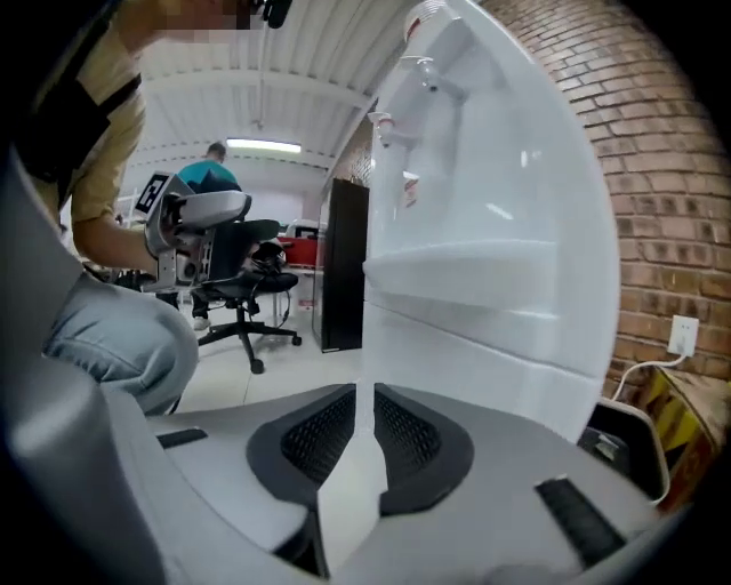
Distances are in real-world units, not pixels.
How long would a straight line from point (283, 394) to point (423, 199) be?

The distance is about 29.3 inches.

Find which of point (423, 199) and point (280, 162) lies farther from the camera.

That would be point (280, 162).

What's the depth of point (286, 318) in this frame?

Approximately 31.2 inches.

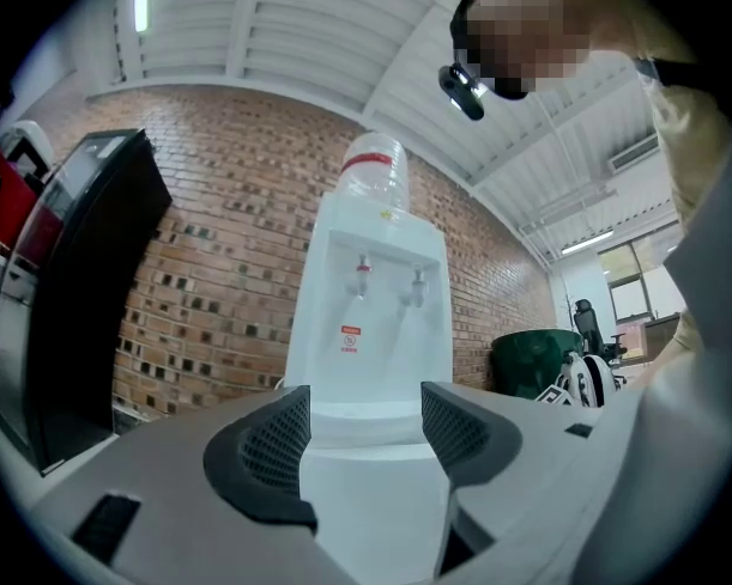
How long would a straight line from point (370, 255) to point (477, 206) be?

The distance is about 92.2 inches.

Find which of point (477, 206) and point (319, 359) lies farther from the camera.

That would be point (477, 206).

What's the depth of point (471, 192) in this frame?

Approximately 78.3 inches.

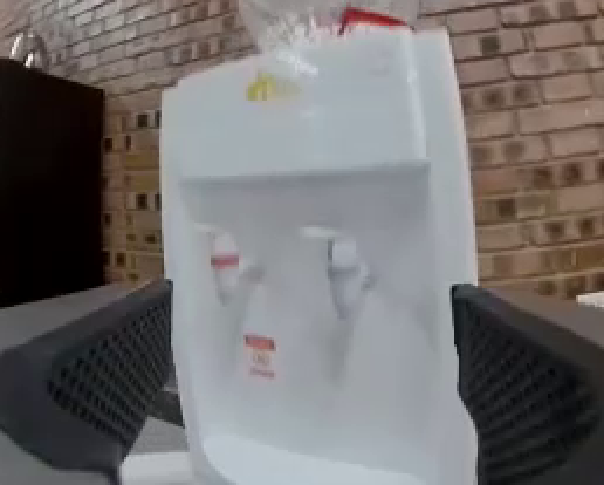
How long would a straight line from point (10, 101) to point (97, 12) be?

The distance is about 21.6 inches.

Find which of point (324, 265) and point (29, 55) lies farther from the camera.

That would be point (29, 55).

What's the depth of point (218, 45) in this frame?

Approximately 33.3 inches.

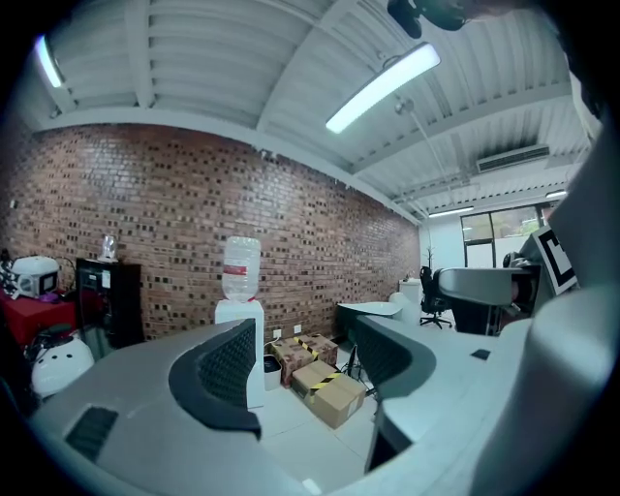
How long would a straight line from point (331, 159) to point (382, 343) be?

The distance is about 102.5 inches.

Find which of point (237, 142) and point (382, 343) lies farther from the camera.

That would be point (237, 142).

What's the depth of point (263, 169) in this frame?

Approximately 59.2 inches.

